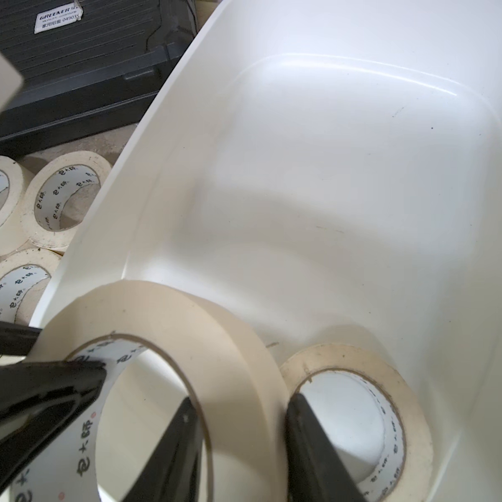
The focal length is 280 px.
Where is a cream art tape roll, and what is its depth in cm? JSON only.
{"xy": [74, 171], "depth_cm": 33.9}
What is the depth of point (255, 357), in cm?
8.8
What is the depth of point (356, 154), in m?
0.314
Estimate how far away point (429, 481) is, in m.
0.196
